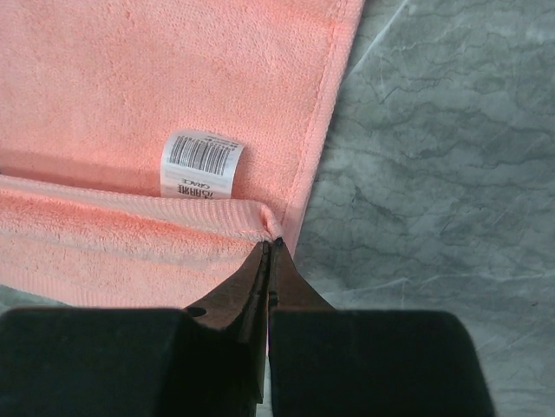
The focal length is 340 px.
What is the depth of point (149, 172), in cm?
15.5
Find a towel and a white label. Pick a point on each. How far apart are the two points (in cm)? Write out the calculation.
Towel: pixel (102, 77), depth ≈ 14.4 cm
White label: pixel (199, 160), depth ≈ 14.0 cm
Offset in the image plane ≈ 5.6 cm
Depth offset = 14.4 - 14.0 = 0.4 cm
Total distance = √(offset in the image plane² + depth offset²) = √(5.6² + 0.4²) = 5.6 cm
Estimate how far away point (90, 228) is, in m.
0.162
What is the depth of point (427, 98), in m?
0.137
